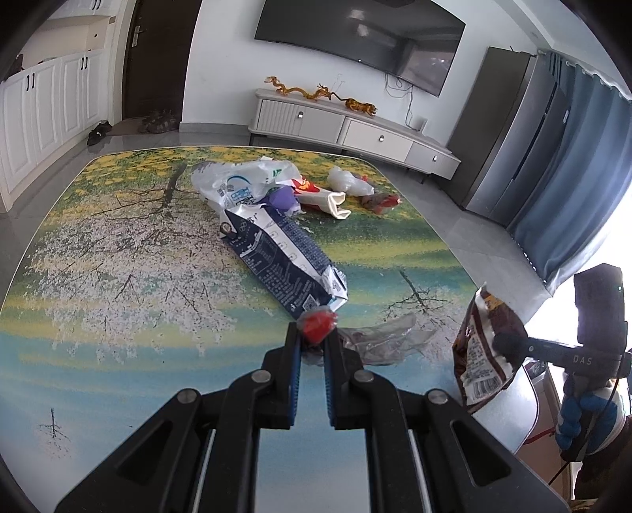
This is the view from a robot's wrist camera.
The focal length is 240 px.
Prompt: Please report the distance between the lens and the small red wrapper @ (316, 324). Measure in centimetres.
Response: The small red wrapper @ (316, 324) lies at roughly 10.3 cm from the camera.

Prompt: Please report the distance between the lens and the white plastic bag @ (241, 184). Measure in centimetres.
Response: The white plastic bag @ (241, 184) lies at roughly 21.4 cm from the camera.

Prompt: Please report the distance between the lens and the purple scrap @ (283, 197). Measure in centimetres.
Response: The purple scrap @ (283, 197) lies at roughly 24.4 cm from the camera.

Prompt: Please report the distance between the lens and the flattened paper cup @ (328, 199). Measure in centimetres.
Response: The flattened paper cup @ (328, 199) lies at roughly 26.2 cm from the camera.

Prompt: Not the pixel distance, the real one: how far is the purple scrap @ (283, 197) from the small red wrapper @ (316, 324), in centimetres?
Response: The direct distance between the purple scrap @ (283, 197) and the small red wrapper @ (316, 324) works out to 17.4 cm.

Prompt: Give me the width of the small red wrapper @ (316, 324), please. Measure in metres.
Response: The small red wrapper @ (316, 324) is roughly 0.017 m across.

